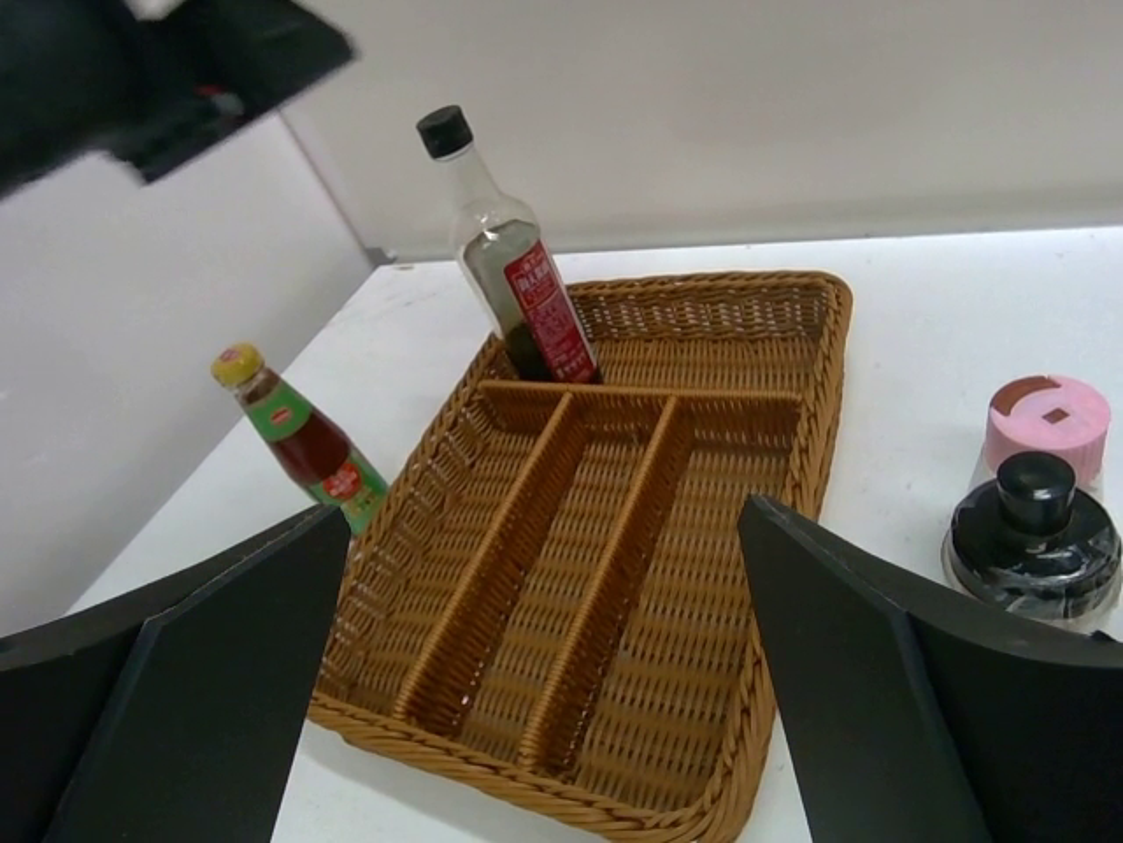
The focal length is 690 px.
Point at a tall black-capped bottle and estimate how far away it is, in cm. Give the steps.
Location: (504, 259)
Edge pixels: (440, 109), (558, 379)
Size in pixels = sqrt((558 - 440)^2 + (379 - 109)^2) = 295 px
Physical size ≈ 20.5 cm
Depth = focal length * physical size / size in pixels = 690 * 20.5 / 295 = 47.9 cm
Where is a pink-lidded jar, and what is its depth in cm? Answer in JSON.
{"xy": [1055, 413], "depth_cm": 30.3}
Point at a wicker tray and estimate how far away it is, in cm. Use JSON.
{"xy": [544, 645], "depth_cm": 43.1}
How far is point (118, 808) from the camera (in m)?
0.074
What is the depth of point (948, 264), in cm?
54.8
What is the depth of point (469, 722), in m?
0.412
